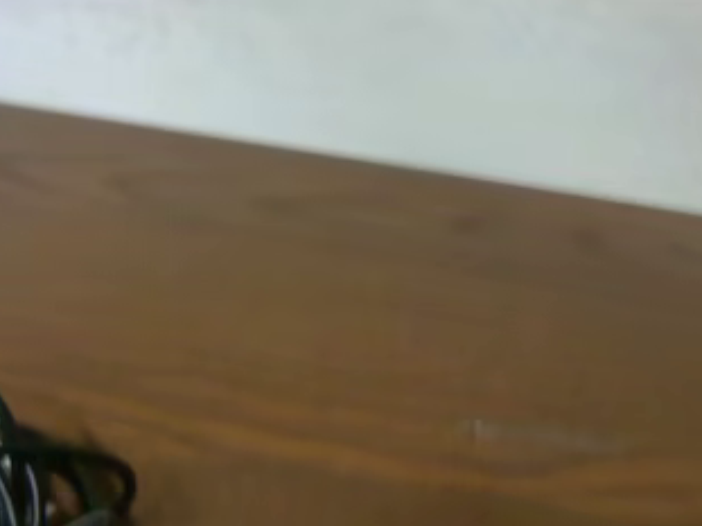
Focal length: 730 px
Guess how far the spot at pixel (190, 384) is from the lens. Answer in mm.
Roughly 369 mm.
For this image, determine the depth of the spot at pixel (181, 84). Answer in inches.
Roughly 24.6 in.
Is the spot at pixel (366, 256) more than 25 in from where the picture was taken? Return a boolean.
False
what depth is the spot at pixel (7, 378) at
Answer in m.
Roughly 0.367 m.
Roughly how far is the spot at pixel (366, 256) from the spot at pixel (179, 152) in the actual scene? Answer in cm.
Roughly 20.1 cm.
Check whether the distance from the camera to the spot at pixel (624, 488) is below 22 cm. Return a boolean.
False
